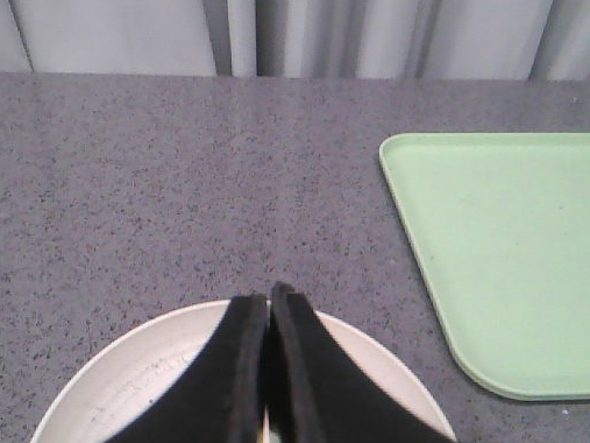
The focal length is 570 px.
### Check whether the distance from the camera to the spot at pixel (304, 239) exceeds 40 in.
no

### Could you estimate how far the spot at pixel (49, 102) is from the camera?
Around 0.547 m.

